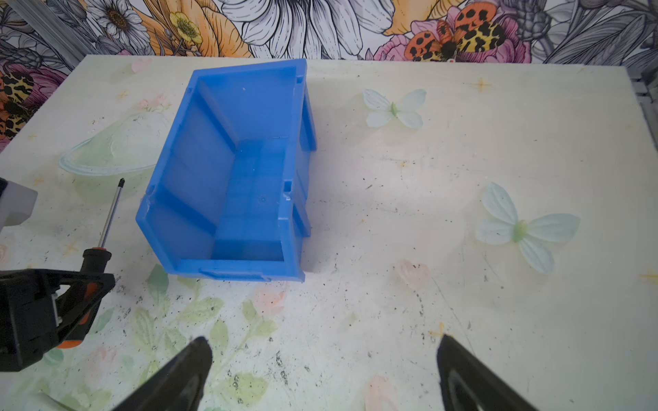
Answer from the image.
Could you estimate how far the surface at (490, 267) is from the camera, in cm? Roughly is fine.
Around 27 cm.
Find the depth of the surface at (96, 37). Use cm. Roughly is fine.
Around 57 cm.
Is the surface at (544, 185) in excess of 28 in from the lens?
No.
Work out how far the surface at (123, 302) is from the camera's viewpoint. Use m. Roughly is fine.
Around 0.31 m.
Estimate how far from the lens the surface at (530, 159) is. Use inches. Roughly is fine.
Around 12 in.
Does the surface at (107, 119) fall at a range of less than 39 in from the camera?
Yes.
